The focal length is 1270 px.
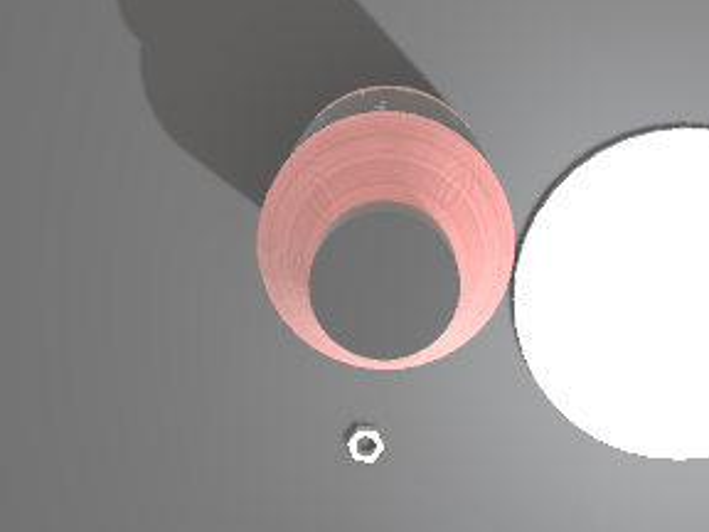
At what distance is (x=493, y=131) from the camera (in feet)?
1.25

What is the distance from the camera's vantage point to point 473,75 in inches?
14.80

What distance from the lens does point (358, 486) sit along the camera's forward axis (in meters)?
0.41

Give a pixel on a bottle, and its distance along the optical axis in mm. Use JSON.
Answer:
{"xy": [382, 232], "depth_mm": 249}

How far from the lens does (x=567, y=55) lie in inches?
14.71

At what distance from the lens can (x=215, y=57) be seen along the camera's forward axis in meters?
0.38

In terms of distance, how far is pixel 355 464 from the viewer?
40.3 cm

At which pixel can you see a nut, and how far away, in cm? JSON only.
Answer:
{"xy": [365, 454], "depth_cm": 39.9}

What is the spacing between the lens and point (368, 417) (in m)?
0.40

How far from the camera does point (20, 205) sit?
1.275ft

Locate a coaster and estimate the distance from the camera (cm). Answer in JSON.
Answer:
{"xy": [683, 291], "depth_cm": 38.4}
